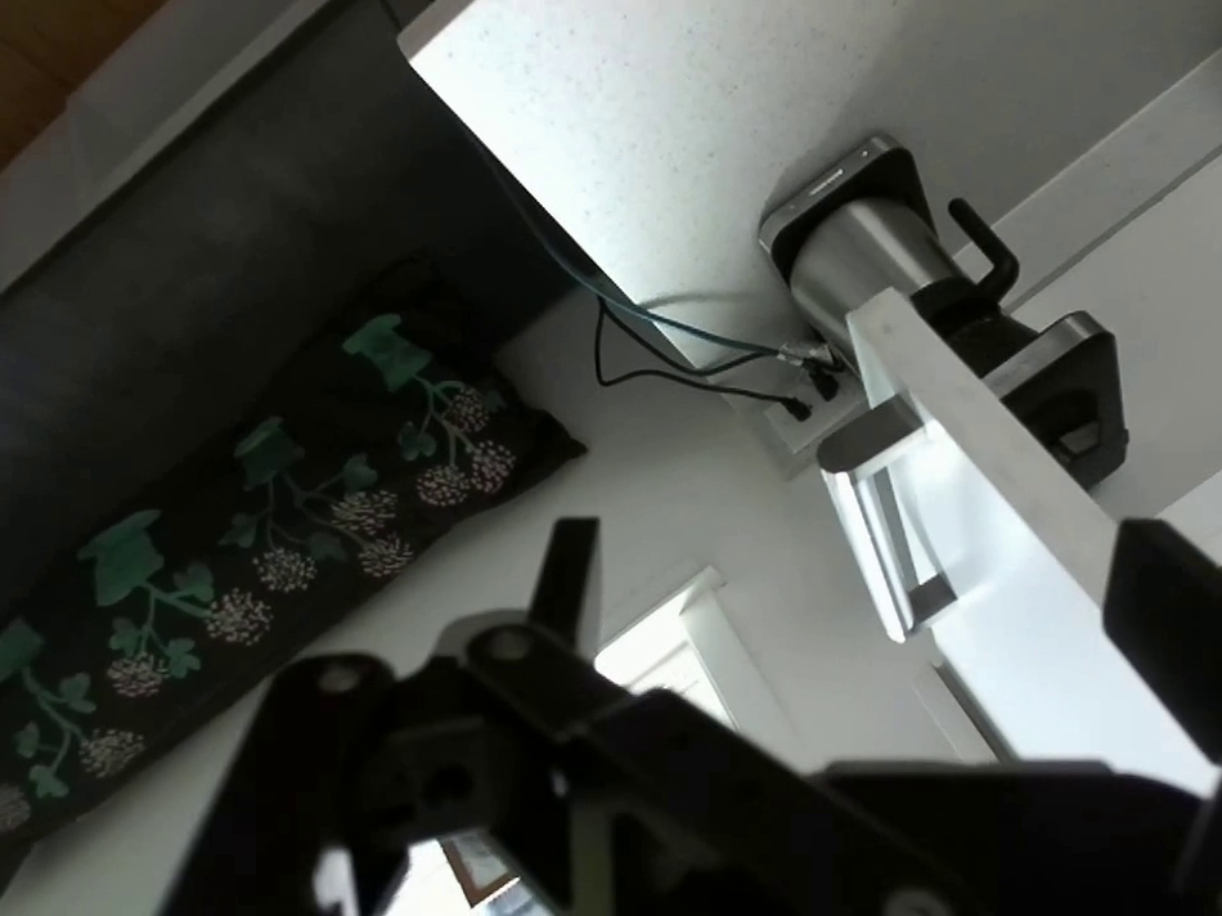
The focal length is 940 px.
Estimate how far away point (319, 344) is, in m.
1.25
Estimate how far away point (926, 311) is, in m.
0.88
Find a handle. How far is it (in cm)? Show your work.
Position in the image: (996, 283)
Edge pixels: (974, 209), (1004, 295)
Size in the image = √((1004 − 974)² + (295 − 209)²) = 91 px
Actual size ≈ 9.3 cm
Depth = focal length × actual size ÷ size in the image = 940 × 9.3 ÷ 91 = 96.1 cm
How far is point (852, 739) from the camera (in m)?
1.01
